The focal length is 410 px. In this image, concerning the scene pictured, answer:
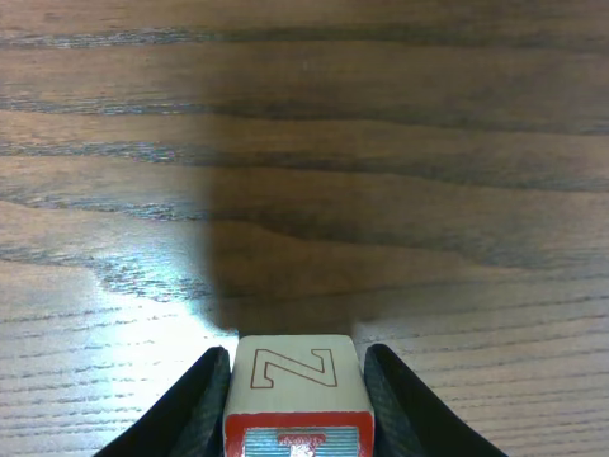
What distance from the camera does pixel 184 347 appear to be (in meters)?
0.109

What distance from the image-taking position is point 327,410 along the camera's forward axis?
0.081 meters

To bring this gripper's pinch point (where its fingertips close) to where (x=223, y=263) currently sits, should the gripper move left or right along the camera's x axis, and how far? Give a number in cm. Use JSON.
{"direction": "left", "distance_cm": 1.7}

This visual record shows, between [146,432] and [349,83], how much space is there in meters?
0.080

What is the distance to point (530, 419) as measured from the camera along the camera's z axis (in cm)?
12.0

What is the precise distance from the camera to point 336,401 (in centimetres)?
8.3

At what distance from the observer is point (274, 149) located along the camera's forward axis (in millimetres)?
98

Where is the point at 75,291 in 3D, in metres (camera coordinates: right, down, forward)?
(-0.059, 0.016, 0.104)

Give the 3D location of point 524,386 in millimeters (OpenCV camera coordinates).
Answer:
(62, 45, 117)

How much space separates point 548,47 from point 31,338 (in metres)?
0.147

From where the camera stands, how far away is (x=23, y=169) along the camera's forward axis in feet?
0.314

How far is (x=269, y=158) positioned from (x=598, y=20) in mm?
81

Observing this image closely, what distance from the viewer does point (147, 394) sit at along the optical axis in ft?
0.367

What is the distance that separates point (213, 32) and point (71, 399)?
0.103 metres

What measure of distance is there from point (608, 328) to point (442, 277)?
0.163 feet

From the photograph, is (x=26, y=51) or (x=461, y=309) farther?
(x=461, y=309)

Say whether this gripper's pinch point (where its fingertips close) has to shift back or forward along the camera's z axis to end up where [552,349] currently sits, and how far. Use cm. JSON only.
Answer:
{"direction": "forward", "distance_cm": 2.0}

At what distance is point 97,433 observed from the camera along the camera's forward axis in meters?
0.114

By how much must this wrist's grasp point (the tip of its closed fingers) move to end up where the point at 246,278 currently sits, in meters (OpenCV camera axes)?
(-0.012, -0.022, 0.010)

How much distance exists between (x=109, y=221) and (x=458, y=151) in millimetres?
87

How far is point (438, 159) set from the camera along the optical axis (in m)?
0.100

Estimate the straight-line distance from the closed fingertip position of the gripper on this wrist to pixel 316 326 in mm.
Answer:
18

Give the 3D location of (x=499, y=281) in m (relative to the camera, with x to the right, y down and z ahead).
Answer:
(0.051, 0.014, 0.109)
